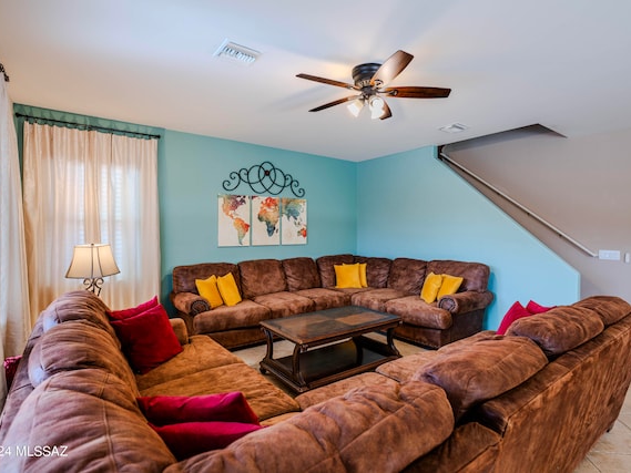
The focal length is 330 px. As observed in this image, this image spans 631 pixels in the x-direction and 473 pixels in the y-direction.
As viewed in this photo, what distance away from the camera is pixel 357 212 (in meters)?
6.08

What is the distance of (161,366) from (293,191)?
3461 millimetres

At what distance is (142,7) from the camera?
1.84 meters

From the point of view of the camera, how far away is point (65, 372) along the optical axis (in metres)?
1.09

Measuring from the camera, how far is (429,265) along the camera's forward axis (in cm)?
466

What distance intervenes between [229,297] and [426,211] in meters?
3.05

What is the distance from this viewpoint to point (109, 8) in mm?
1867

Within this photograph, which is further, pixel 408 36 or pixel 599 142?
pixel 599 142

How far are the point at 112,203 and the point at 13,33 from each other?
77.7 inches

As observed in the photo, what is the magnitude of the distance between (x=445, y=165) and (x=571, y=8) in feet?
9.96

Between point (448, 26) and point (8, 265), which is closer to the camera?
point (448, 26)

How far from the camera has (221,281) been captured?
4.10 m

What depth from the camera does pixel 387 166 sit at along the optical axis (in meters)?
5.50

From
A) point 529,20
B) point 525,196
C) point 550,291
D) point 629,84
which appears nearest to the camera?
point 529,20

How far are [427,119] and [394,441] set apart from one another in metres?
3.45

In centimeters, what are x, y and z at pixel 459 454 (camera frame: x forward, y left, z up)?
(92, -40, -61)

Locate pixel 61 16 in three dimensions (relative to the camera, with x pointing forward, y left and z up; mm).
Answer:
(1946, 1437, 1251)

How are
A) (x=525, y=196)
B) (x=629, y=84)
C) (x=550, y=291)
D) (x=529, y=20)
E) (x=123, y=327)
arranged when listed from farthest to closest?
(x=525, y=196) > (x=550, y=291) > (x=629, y=84) > (x=123, y=327) > (x=529, y=20)

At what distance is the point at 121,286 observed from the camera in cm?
386

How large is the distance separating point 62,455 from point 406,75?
2.80 metres

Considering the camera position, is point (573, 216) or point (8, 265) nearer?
point (8, 265)

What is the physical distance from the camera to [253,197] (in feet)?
16.0

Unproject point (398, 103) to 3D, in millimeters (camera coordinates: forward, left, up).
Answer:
(3169, -796, 1269)
